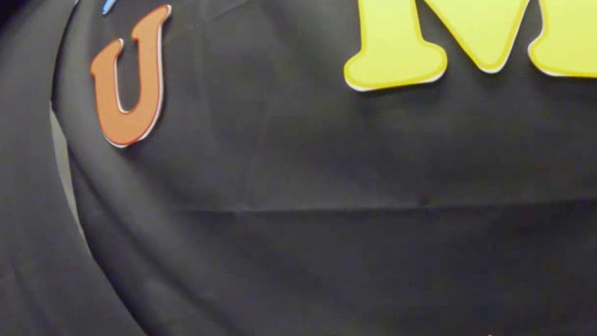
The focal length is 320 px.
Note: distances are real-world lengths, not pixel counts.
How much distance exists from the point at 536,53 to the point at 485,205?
214 mm

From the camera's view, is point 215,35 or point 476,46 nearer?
point 476,46

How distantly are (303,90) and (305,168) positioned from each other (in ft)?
0.38

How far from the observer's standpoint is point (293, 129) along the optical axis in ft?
1.34

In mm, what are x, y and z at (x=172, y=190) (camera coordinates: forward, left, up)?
(562, 241, -35)

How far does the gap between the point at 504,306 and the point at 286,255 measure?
339mm

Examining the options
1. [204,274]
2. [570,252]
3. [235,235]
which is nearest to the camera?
[570,252]

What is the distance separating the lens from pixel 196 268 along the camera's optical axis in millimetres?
606

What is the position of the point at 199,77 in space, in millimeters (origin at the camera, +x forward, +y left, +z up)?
(453, 164, 160)

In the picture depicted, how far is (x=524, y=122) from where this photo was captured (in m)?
0.28

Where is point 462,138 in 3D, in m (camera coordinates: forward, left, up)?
(0.311, -0.173, 0.042)

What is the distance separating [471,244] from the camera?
1.090ft

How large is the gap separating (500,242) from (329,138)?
0.846 feet

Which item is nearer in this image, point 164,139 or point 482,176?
point 482,176

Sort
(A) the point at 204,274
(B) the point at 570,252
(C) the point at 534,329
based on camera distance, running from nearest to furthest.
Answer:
(B) the point at 570,252 < (C) the point at 534,329 < (A) the point at 204,274

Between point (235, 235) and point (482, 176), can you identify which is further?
point (235, 235)

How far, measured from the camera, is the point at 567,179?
10.22 inches

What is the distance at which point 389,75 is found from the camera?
32.9 cm

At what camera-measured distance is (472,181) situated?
315 millimetres

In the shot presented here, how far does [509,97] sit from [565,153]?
0.322 feet

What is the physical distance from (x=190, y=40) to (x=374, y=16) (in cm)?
28.9

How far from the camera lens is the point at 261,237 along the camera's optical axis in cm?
48.5

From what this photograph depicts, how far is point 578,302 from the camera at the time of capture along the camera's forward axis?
27.2 centimetres
